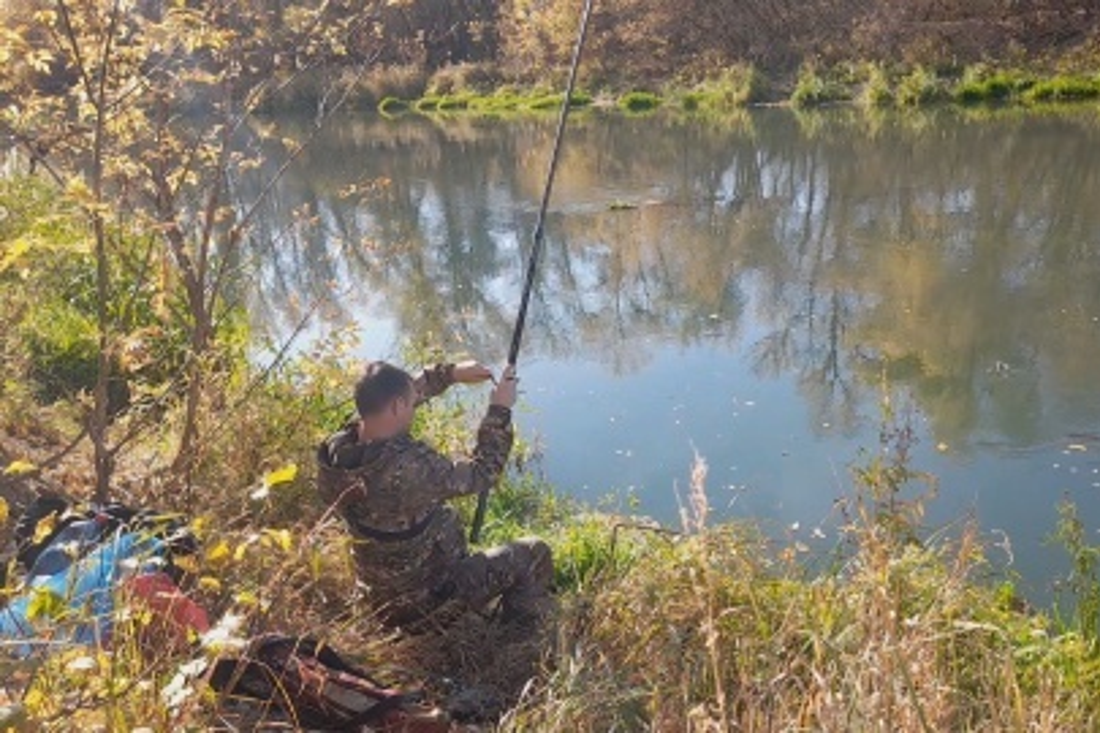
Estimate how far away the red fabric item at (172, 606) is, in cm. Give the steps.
Opposite edges: (133, 574), (208, 630)
True span ≈ 19.0 cm
Apparent span = √((208 − 133)² + (630 − 574)²) = 94 px
Focal length ≈ 1220 px
Depth = focal length × true span / apparent span = 1220 × 19.0 / 94 = 246.6 cm
